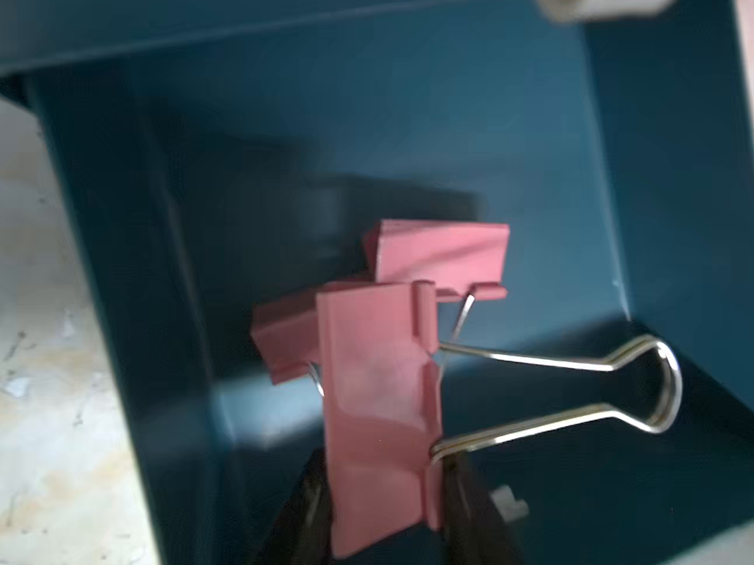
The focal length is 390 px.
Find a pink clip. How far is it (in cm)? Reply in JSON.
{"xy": [378, 324], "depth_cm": 8.4}
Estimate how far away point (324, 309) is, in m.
0.080
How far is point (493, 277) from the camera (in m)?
0.142
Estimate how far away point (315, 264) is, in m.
0.150
